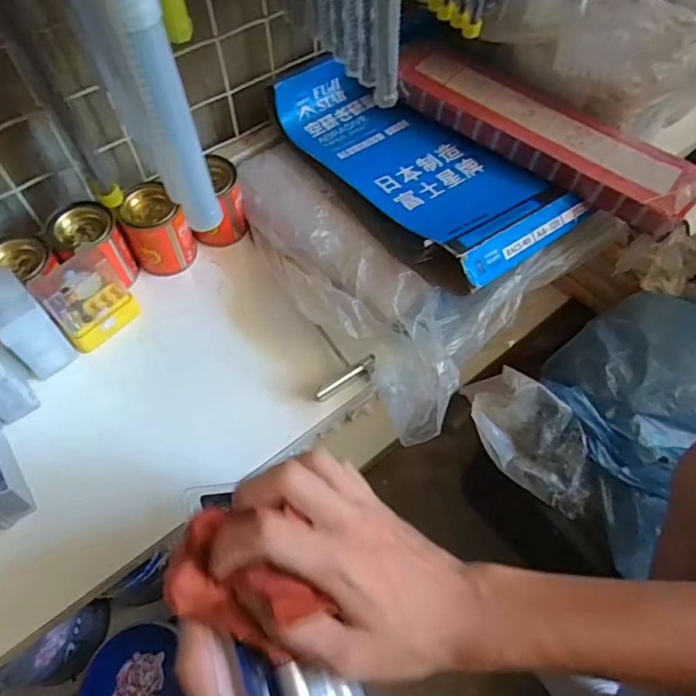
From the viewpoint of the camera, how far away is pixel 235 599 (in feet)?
0.841

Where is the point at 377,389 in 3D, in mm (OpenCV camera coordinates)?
(26, 36, 442)

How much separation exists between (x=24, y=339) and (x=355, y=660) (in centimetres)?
33.1

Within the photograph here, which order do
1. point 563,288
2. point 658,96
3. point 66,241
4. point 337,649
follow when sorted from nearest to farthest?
point 337,649, point 66,241, point 658,96, point 563,288

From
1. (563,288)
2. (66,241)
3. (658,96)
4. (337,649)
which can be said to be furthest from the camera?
(563,288)

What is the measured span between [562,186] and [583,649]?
0.381 meters

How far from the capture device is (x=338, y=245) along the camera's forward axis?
46.1cm

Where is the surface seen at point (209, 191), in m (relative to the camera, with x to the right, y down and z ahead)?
(-0.079, -0.089, 0.293)

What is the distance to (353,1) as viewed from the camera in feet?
1.203

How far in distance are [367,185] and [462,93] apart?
0.485ft

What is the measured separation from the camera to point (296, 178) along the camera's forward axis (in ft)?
1.660

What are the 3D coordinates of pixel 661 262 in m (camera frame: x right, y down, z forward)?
(0.304, -0.083, 0.500)

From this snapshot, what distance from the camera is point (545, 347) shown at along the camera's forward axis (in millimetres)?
842

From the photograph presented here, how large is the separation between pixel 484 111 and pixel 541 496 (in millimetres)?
404

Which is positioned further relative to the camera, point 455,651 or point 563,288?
point 563,288

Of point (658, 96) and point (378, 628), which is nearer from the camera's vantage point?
point (378, 628)

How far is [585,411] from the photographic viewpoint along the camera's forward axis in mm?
544

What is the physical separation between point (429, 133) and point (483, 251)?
7.04 inches

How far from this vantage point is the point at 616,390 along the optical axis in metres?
0.549

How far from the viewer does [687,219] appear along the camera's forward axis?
0.434 m

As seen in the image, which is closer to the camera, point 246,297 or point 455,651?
point 455,651

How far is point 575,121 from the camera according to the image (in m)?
0.506

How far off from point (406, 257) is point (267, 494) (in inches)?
10.19
